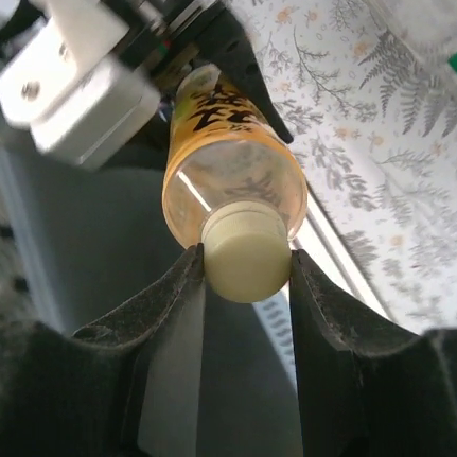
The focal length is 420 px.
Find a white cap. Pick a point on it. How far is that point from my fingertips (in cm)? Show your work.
Where the fingertips would meet: at (249, 254), depth ≈ 14.9 cm
White cap: at (244, 236), depth ≈ 12.9 cm
Ahead = object depth - fingertip depth = 12.9 - 14.9 = -2.0 cm
Right of the fingertips ≈ -0.1 cm
Down from the fingertips ≈ -0.8 cm
Distance = √(ahead² + right² + down²) = √((-2.0)² + (-0.1)² + (-0.8)²) = 2.2 cm
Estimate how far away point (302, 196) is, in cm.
17.2
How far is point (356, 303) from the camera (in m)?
0.092
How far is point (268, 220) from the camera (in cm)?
13.9
